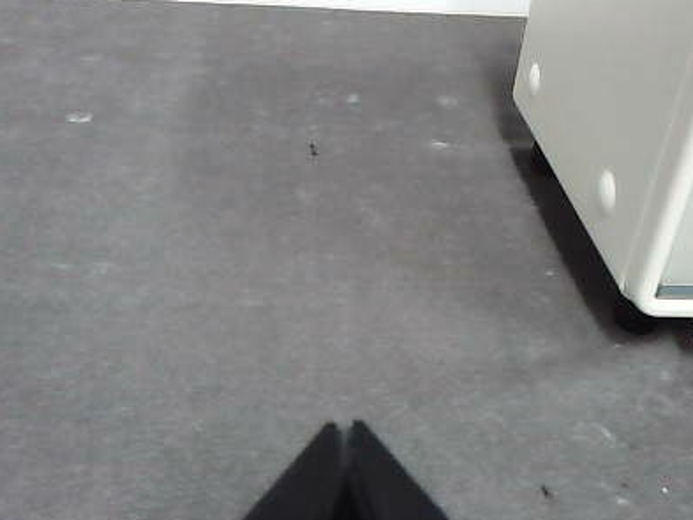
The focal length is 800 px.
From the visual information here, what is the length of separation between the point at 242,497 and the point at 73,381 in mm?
84

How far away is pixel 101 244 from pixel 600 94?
0.232 m

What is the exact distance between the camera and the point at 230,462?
26.9 centimetres

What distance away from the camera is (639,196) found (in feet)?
0.987

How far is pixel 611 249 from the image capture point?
32.6 cm

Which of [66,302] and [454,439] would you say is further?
[66,302]

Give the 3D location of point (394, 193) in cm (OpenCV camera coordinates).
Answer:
(2.6, -3.6, 43.1)

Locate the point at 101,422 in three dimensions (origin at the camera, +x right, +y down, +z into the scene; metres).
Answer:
(-0.085, 0.057, 0.280)

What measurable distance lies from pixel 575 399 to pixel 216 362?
138 mm

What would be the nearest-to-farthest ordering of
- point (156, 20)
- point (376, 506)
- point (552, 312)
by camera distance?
point (376, 506), point (552, 312), point (156, 20)

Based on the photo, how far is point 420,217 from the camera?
41.1 centimetres

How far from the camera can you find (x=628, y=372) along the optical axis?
321 mm

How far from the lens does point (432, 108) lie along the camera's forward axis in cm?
52.8

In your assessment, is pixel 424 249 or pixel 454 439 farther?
pixel 424 249

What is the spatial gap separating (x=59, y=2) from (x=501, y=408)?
21.19 inches

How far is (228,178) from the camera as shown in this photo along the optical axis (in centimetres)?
43.2

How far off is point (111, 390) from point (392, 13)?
0.498m

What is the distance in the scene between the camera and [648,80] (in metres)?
0.295

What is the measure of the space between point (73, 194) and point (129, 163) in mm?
43

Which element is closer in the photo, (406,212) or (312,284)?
(312,284)

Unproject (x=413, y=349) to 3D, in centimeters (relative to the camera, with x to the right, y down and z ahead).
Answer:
(2.7, 3.6, 32.4)

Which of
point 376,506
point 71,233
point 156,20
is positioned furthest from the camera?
point 156,20

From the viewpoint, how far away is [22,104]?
1.615 feet
